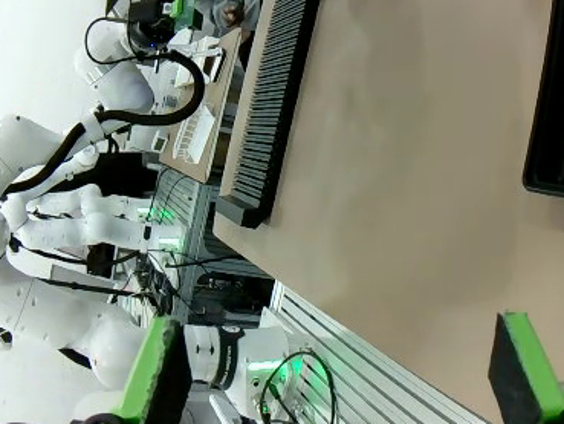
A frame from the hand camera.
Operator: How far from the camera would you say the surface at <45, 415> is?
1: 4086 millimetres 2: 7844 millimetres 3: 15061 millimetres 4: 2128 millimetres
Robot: 1
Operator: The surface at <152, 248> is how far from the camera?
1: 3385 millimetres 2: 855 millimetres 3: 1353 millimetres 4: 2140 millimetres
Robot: 4
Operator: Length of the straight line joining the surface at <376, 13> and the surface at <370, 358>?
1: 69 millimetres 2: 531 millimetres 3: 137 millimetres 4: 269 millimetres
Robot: 2
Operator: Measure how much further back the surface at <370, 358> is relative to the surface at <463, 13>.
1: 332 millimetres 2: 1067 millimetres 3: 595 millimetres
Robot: 1
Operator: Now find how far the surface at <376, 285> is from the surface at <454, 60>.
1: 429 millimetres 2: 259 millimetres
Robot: 2
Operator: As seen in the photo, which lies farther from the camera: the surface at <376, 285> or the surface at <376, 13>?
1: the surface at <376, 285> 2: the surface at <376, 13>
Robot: 2
